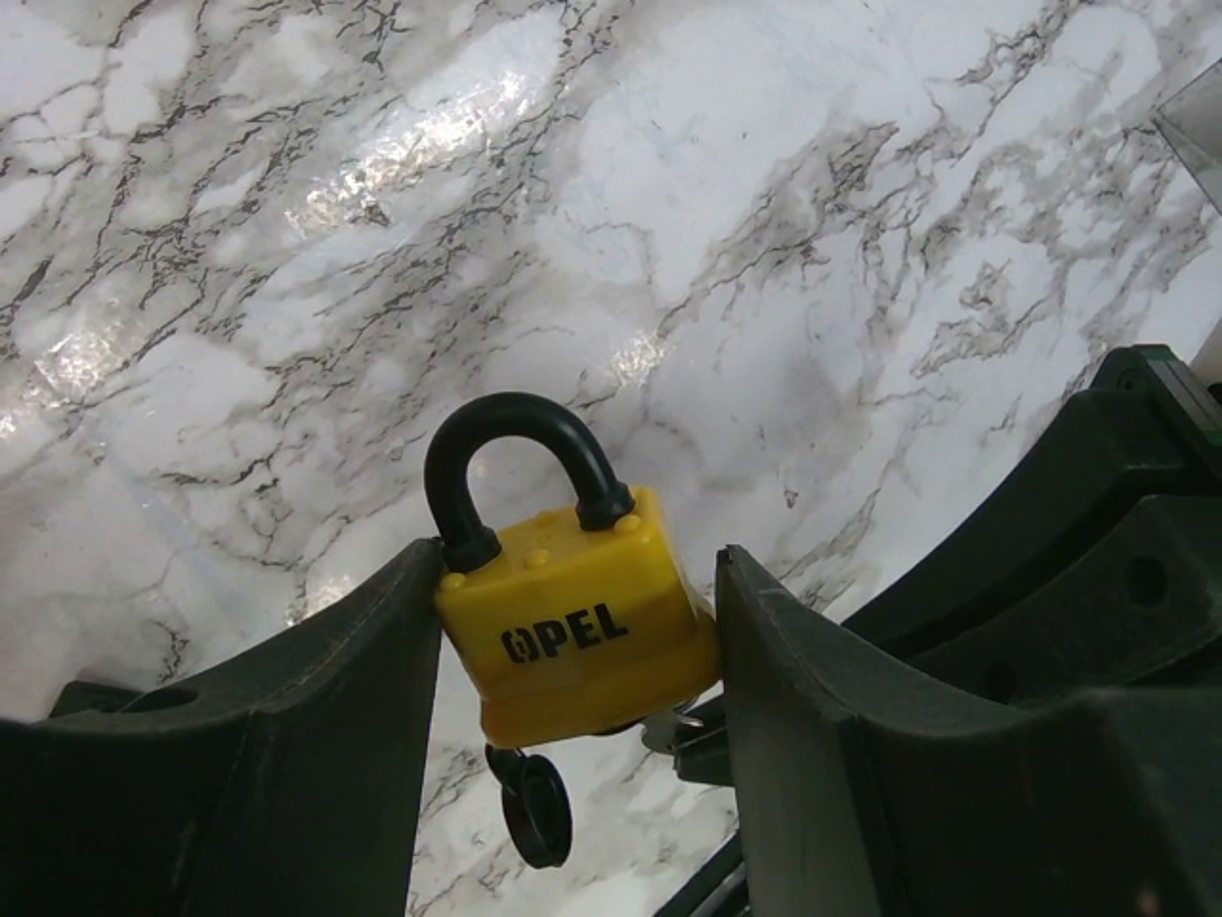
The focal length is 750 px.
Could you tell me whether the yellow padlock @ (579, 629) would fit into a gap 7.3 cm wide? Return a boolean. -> True
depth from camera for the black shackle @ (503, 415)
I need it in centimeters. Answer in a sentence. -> The estimated depth of the black shackle @ (503, 415) from the camera is 12.7 cm.
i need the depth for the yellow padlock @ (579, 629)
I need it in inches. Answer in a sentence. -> Along the camera's viewing axis, the yellow padlock @ (579, 629) is 5.2 in out.
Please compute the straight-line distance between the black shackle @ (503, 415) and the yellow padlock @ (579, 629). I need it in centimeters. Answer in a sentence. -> The distance from the black shackle @ (503, 415) to the yellow padlock @ (579, 629) is 3.9 cm.
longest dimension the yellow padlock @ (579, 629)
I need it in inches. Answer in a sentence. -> In the real world, the longest dimension of the yellow padlock @ (579, 629) is about 2.5 in.
